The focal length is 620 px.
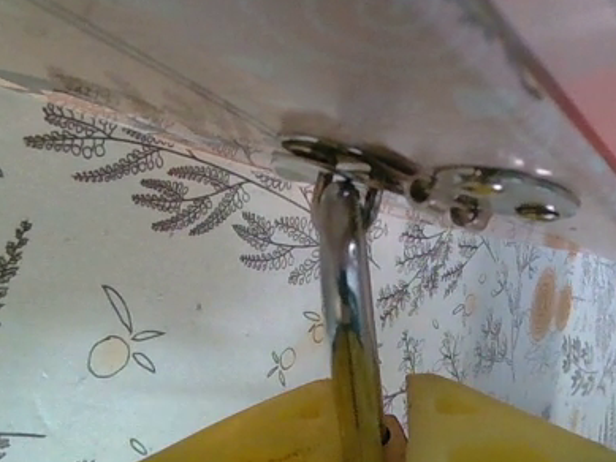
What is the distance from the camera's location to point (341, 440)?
0.241ft

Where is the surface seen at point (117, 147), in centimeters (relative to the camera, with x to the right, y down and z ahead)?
(-3.4, -1.5, 11.4)

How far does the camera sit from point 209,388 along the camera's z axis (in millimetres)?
142

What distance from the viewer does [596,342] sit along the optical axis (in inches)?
16.91

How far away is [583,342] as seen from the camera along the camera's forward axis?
0.400 meters

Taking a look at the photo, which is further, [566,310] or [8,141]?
[566,310]

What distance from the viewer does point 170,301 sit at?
0.422 feet

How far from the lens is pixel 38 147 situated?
10.3cm

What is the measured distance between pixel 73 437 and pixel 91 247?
0.113 feet

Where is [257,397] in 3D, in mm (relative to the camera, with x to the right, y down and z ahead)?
(-12, 40, 154)

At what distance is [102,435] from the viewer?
0.399ft

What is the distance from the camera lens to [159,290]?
0.414 feet

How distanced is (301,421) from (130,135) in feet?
0.207

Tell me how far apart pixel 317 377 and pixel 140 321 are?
0.063 meters

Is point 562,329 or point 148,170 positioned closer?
point 148,170

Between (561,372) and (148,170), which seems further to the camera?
(561,372)

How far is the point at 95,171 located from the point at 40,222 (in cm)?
1.3
